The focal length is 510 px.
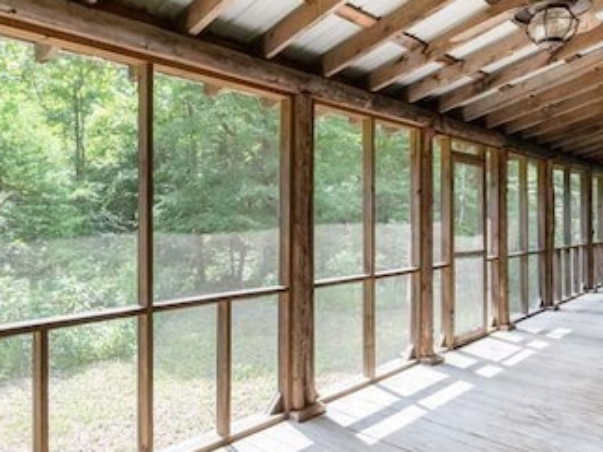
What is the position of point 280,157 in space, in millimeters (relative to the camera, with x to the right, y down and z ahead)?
(-184, -536, 4042)

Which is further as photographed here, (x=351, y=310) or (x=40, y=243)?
(x=351, y=310)

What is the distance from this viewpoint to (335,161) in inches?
203

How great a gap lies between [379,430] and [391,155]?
9.66 feet

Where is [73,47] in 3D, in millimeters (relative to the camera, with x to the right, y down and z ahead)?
(-1287, -1001, 2757)

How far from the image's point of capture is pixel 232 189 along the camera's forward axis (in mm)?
4136

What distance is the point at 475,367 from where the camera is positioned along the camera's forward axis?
559 cm

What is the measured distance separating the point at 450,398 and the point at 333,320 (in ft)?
3.97

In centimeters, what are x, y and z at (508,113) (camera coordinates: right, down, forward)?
(258, -143, 687)

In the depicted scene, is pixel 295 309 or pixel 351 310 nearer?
pixel 295 309

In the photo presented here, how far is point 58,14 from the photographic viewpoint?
2514mm

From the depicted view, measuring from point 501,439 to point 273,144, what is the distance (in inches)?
109

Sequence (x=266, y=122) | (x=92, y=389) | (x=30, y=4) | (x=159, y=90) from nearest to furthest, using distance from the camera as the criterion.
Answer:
(x=30, y=4)
(x=92, y=389)
(x=159, y=90)
(x=266, y=122)

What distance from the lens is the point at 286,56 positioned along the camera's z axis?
4.02m

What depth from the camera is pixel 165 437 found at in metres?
3.36

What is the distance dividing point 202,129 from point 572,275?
8910 millimetres

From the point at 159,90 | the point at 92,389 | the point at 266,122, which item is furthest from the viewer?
the point at 266,122

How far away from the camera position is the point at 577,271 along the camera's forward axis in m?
10.8

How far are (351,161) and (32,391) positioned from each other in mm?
3597

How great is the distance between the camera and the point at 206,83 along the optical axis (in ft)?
11.7

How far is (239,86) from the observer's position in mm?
3718

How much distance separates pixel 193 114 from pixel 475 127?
403 cm
